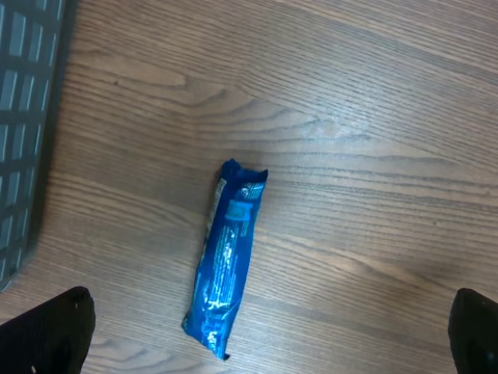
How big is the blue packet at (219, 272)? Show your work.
Physical span ≈ 17.0 cm
Edges: (204, 344), (243, 169)
Span in pixels = √((243 − 204)² + (344 − 169)²) = 179 px
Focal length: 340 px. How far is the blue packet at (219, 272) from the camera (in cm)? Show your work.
Distance = focal length × physical span / span in pixels = 340 × 17.0 / 179 = 32.3 cm
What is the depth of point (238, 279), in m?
0.32
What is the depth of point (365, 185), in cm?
34.0
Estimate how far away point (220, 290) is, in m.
0.32
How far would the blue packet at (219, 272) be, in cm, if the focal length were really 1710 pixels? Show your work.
Distance = focal length × physical span / span in pixels = 1710 × 17.0 / 179 = 162.4 cm
